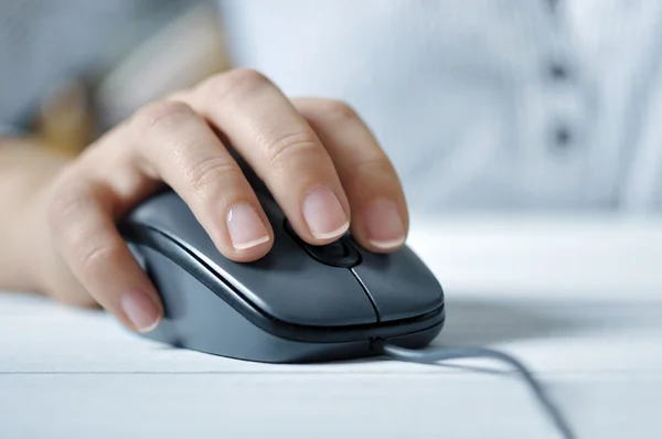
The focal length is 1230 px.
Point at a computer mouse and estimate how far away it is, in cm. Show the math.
Location: (278, 290)
Opposite edges: (137, 259), (444, 319)
Size in pixels = √((444 - 137)² + (319 - 259)²) = 313 px
Actual size ≈ 9.3 cm
Distance = focal length × actual size / size in pixels = 1230 × 9.3 / 313 = 36.5 cm
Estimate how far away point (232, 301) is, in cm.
36.1
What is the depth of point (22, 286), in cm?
50.1
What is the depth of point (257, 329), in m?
0.354
